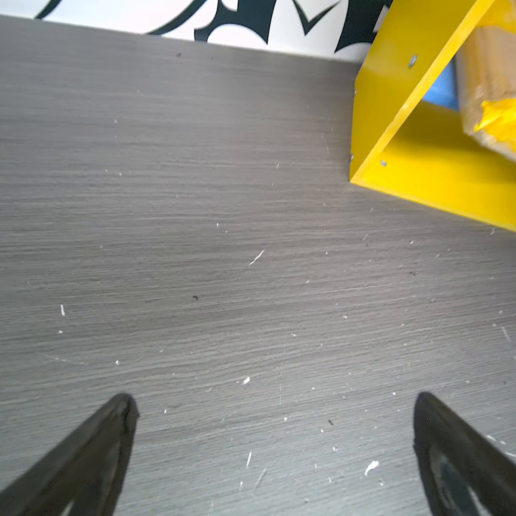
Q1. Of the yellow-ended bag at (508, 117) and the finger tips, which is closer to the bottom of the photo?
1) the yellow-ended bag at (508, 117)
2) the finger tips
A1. 2)

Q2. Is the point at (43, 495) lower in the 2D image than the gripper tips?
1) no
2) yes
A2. 2)

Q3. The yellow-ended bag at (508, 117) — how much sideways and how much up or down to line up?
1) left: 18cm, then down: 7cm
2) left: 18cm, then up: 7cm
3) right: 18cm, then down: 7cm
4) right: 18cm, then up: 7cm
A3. 4)

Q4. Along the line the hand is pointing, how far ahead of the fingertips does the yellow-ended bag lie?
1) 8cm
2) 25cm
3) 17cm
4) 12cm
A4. 3)

